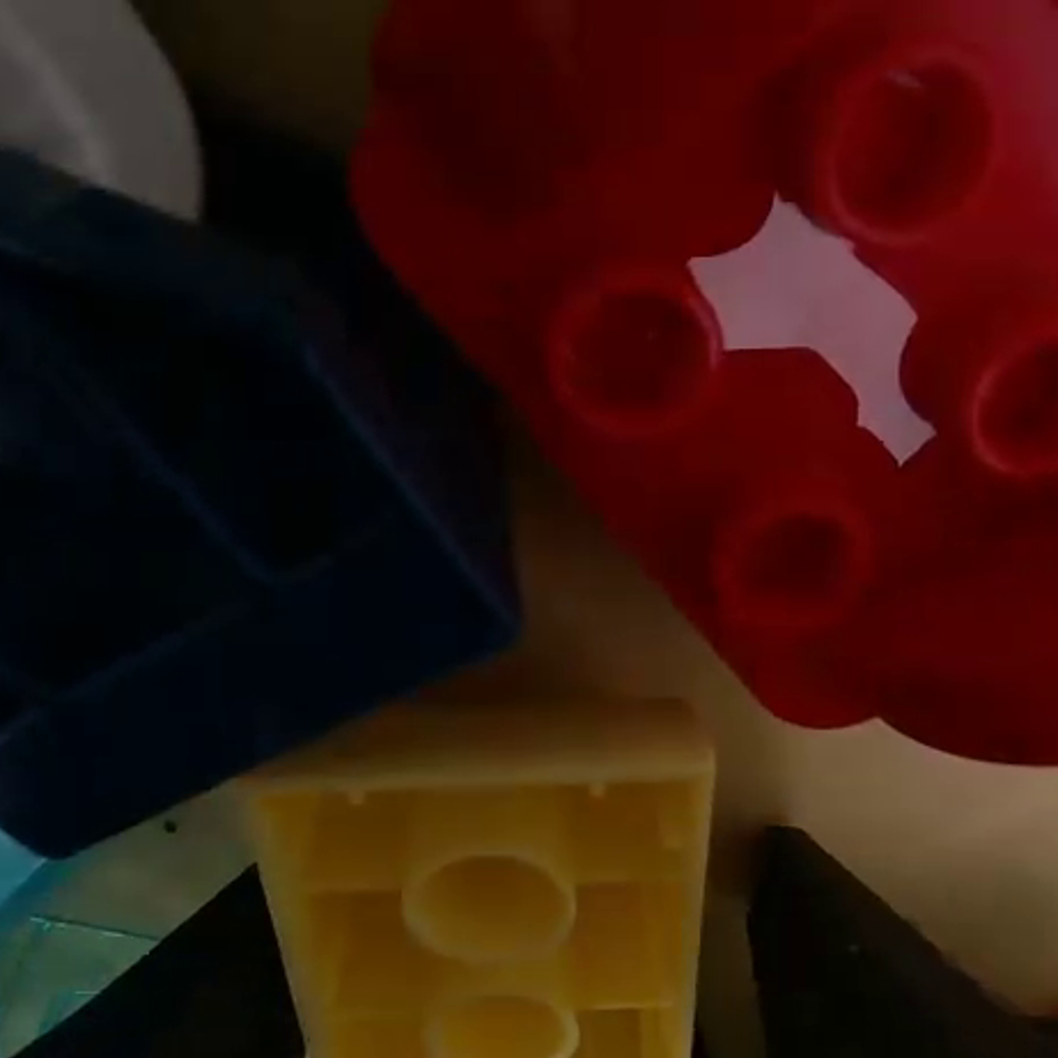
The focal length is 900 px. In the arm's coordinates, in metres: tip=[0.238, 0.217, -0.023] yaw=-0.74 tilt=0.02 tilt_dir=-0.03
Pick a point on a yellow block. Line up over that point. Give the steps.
Yellow block: at (483, 873)
Where the gripper would land: (540, 884)
Offset right in the image ≈ -0.005 m
Offset up in the image ≈ 0.017 m
Image right, in the arm's axes = (cos(yaw), sin(yaw)) = (cos(-0.74), sin(-0.74)) = (0.738, -0.674)
Image up, in the arm's axes = (-sin(yaw), cos(yaw)) = (0.674, 0.738)
Move = offset right × image right + offset up × image up = -0.005 × (0.738, -0.674) + 0.017 × (0.674, 0.738) = (0.008, 0.016) m
Target = tip + move = (0.238, 0.217) + (0.008, 0.016) = (0.246, 0.233) m
Length of the move = √(0.008² + 0.016²) = 0.018 m
Lined up before the move (within 0.02 m)? 0.018 < 0.02, so yes
